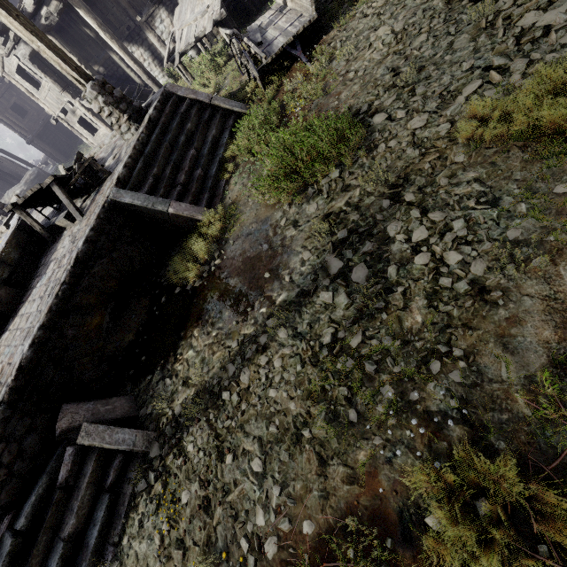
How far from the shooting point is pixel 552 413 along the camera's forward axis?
214cm

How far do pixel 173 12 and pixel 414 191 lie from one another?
15.4m

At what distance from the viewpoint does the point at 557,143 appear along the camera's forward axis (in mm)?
2842

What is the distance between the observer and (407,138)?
13.4ft

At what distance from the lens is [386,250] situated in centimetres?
350

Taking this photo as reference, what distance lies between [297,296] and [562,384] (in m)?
2.72

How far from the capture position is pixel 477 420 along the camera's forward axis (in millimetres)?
2352

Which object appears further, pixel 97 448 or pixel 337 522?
pixel 97 448

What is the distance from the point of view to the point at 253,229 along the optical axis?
5273mm

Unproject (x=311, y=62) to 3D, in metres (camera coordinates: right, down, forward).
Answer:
(0.68, -5.38, 6.90)

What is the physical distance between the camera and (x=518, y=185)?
2951 mm

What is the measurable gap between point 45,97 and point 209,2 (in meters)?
10.8

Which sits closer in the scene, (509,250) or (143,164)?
(509,250)

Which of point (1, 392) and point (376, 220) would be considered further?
point (1, 392)

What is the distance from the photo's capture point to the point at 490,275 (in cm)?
274

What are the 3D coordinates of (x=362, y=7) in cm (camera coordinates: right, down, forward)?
(184, -639, 657)

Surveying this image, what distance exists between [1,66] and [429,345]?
21695mm

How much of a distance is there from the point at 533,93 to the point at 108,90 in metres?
8.43

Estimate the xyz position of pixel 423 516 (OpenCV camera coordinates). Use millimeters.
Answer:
(1130, 1871, 2281)

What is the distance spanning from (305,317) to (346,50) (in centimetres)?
611

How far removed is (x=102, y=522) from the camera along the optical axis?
13.0 feet

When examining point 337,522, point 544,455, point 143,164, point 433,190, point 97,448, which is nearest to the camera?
point 544,455

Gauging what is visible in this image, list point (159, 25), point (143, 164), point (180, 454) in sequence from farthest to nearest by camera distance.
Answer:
point (159, 25) > point (143, 164) > point (180, 454)
